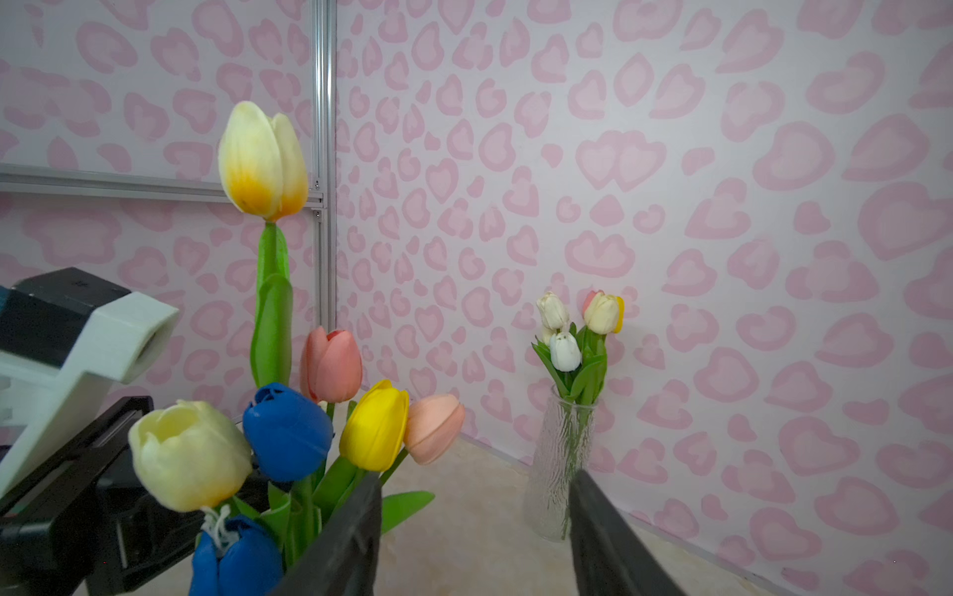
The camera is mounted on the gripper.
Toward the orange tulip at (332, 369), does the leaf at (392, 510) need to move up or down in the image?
up
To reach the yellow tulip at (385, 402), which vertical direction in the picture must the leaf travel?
up
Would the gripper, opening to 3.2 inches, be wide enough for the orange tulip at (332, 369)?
Yes
